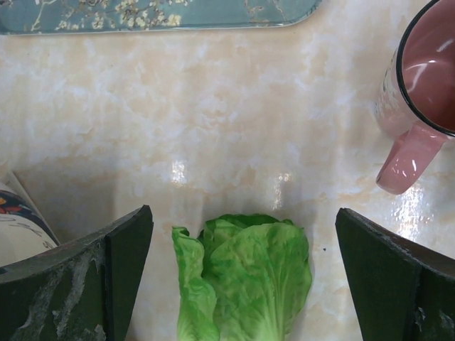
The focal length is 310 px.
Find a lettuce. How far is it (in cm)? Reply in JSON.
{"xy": [242, 264], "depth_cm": 24.2}
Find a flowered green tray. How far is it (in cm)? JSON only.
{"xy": [14, 17], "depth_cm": 40.2}
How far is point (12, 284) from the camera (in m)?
0.062
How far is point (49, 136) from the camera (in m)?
0.394
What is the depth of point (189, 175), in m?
0.342
